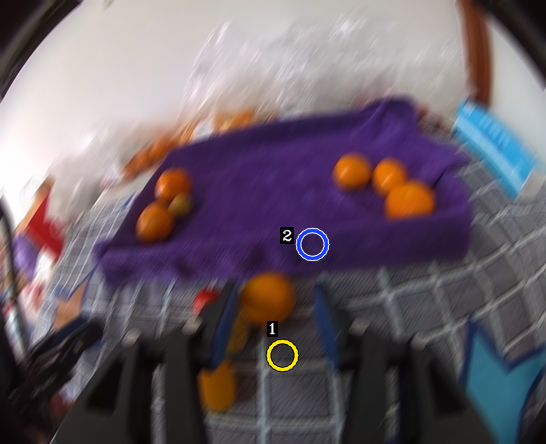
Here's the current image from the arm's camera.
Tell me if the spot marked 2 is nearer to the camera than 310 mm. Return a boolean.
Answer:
True
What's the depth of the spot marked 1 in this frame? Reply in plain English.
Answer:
Maybe 113 mm.
